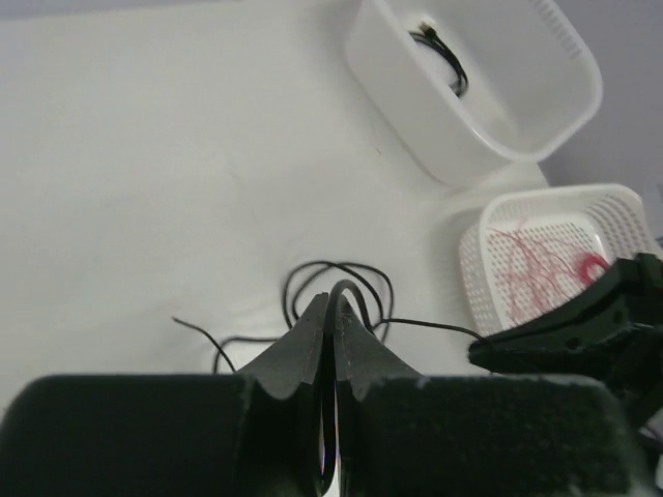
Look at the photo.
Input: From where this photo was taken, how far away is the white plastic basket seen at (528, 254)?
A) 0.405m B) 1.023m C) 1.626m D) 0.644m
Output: D
